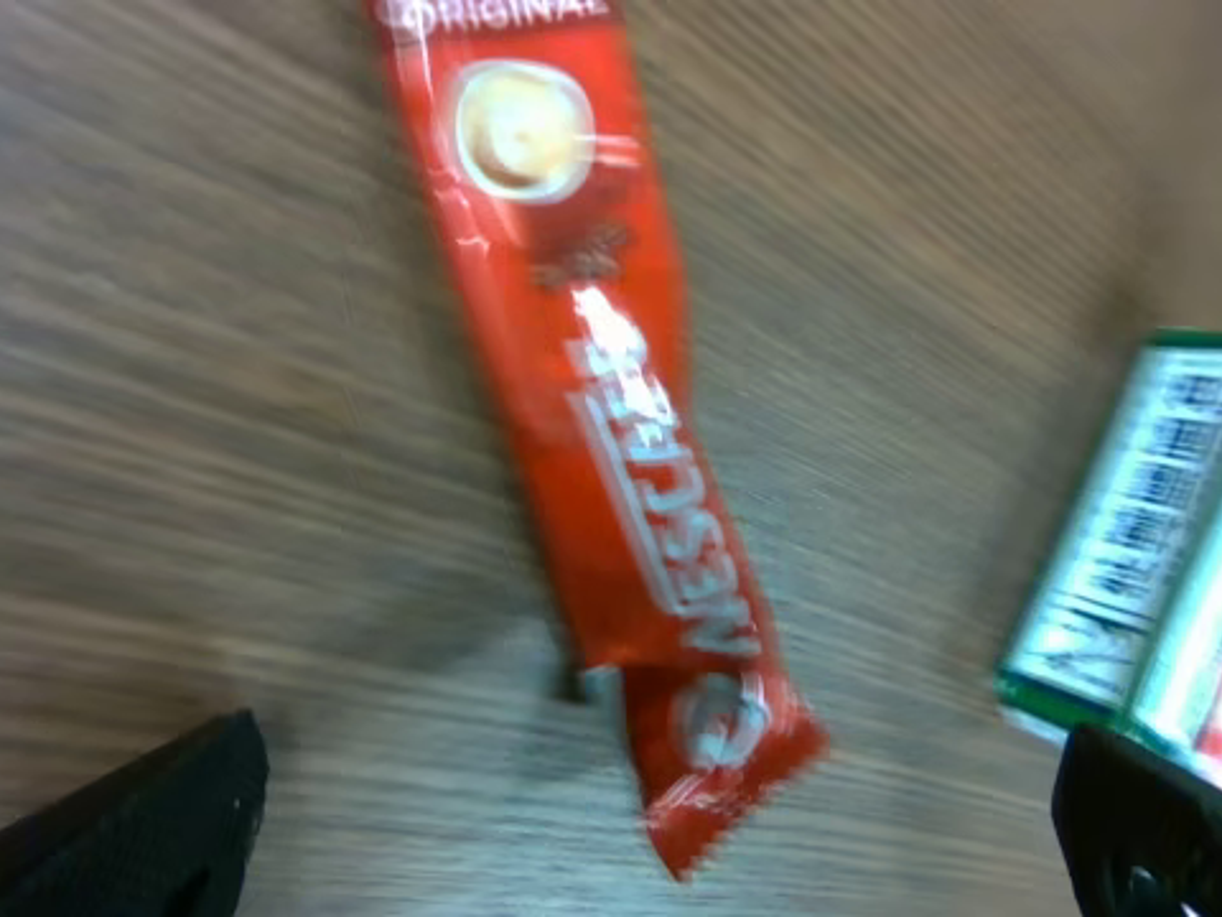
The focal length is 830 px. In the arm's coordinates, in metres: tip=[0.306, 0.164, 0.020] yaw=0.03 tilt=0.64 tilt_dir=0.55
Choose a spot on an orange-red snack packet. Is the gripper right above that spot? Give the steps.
Orange-red snack packet: pixel (510, 67)
Going straight down, the gripper lands at: (547, 673)
Gap right in the image ≈ -0.009 m
Gap up in the image ≈ 0.079 m
Image right, in the arm's axes = (cos(yaw), sin(yaw)) = (cos(0.03), sin(0.03)) = (1.000, 0.030)
Image up, in the arm's axes = (-sin(yaw), cos(yaw)) = (-0.030, 1.000)
Move = gap right * image right + gap up * image up = -0.009 * (1.000, 0.030) + 0.079 * (-0.030, 1.000) = (-0.011, 0.079) m
Goal = tip + move = (0.306, 0.164) + (-0.011, 0.079) = (0.295, 0.243) m
Distance to move = sqrt((-0.011)^2 + 0.079^2) = 0.080 m
Lined up (within 0.02 m)? 0.080 >= 0.02, so no
